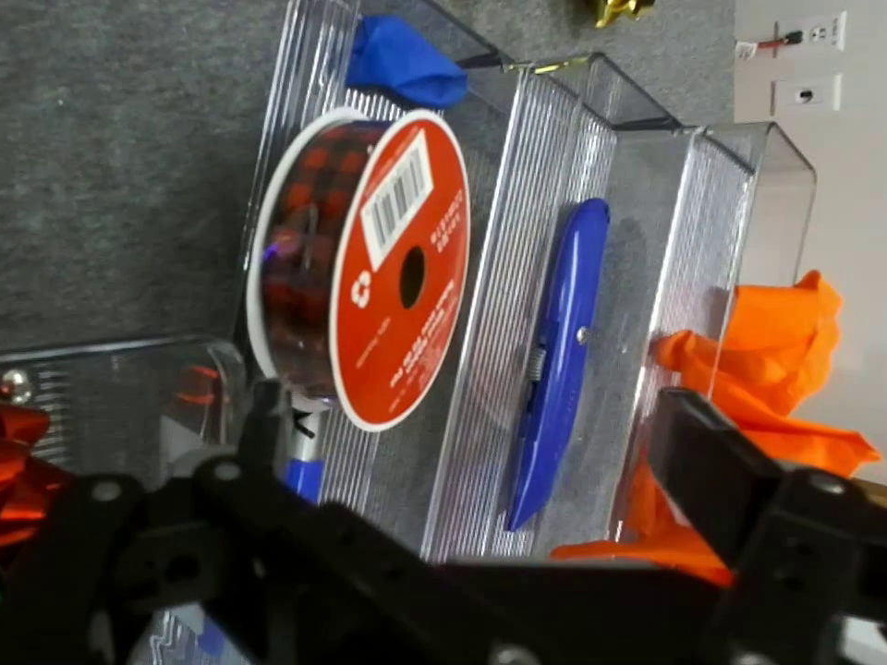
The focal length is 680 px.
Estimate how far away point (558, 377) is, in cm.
32.2
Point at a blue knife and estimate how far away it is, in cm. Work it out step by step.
Pixel: (570, 296)
Opposite edges: (531, 517), (586, 201)
Span in the image = √((586 − 531)² + (517 − 201)²) = 321 px
True span ≈ 15.6 cm
Depth = focal length × true span / span in the image = 680 × 15.6 / 321 = 33.0 cm
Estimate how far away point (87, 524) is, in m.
0.10
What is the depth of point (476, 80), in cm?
29.3
